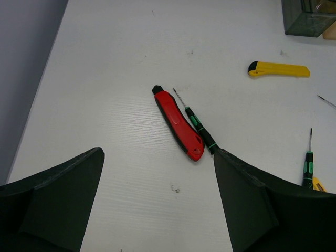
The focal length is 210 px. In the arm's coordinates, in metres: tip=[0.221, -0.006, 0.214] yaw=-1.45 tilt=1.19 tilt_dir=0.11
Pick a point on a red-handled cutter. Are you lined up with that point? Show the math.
Red-handled cutter: at (178, 123)
Going straight down, the gripper lands at: (159, 176)
Error right in the image ~ 0.031 m
Error up in the image ~ 0.085 m
Image right, in the arm's axes = (cos(yaw), sin(yaw)) = (cos(-1.45), sin(-1.45)) = (0.121, -0.993)
Image up, in the arm's axes = (-sin(yaw), cos(yaw)) = (0.993, 0.121)
Move = error right * image right + error up * image up = 0.031 * (0.121, -0.993) + 0.085 * (0.993, 0.121) = (0.088, -0.020) m
New position = tip + move = (0.221, -0.006) + (0.088, -0.020) = (0.309, -0.026) m
Distance to move = sqrt(0.088**2 + (-0.020)**2) = 0.090 m
Lined up (within 0.02 m)? 0.090 >= 0.02, so no
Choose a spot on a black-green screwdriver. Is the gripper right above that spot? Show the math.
Black-green screwdriver: at (198, 126)
Going straight down, the gripper lands at: (159, 176)
Error right in the image ~ 0.067 m
Error up in the image ~ 0.084 m
Image right, in the arm's axes = (cos(yaw), sin(yaw)) = (cos(-1.45), sin(-1.45)) = (0.121, -0.993)
Image up, in the arm's axes = (-sin(yaw), cos(yaw)) = (0.993, 0.121)
Move = error right * image right + error up * image up = 0.067 * (0.121, -0.993) + 0.084 * (0.993, 0.121) = (0.092, -0.056) m
New position = tip + move = (0.221, -0.006) + (0.092, -0.056) = (0.313, -0.062) m
Distance to move = sqrt(0.092**2 + (-0.056)**2) = 0.108 m
Lined up (within 0.02 m)? 0.108 >= 0.02, so no
